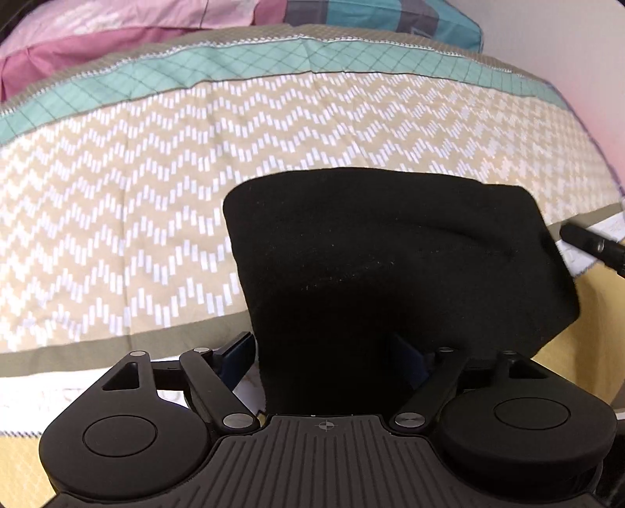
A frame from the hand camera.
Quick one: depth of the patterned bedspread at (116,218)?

around 19 cm

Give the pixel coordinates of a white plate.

white plate not visible

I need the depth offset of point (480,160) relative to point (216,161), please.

around 6 cm

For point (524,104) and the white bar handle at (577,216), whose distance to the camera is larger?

not visible

